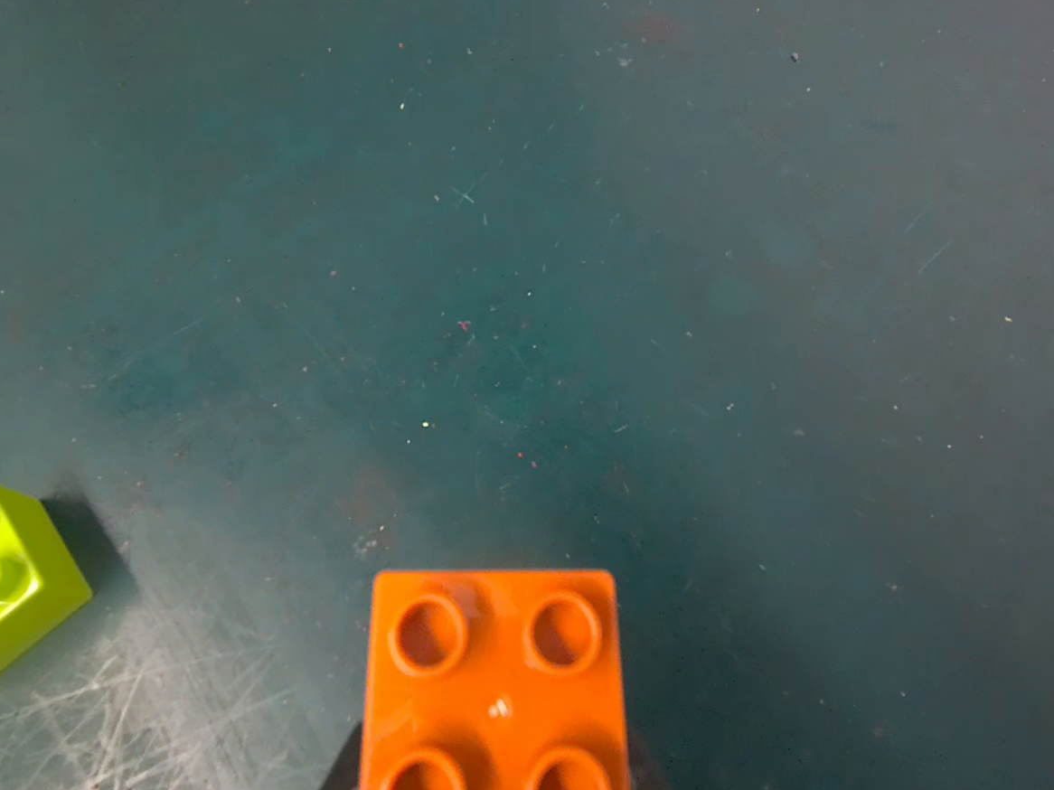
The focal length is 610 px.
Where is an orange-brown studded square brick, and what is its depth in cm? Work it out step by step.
Position in the image: (495, 782)
Edges: (365, 725), (625, 724)
Size in the image = √((625 - 365)² + (725 - 724)²) = 260 px
Actual size ≈ 3.1 cm
Depth = focal length × actual size / size in the image = 610 × 3.1 / 260 = 7.3 cm
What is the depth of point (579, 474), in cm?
16.8
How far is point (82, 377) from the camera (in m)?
0.181
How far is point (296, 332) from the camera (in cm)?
18.6
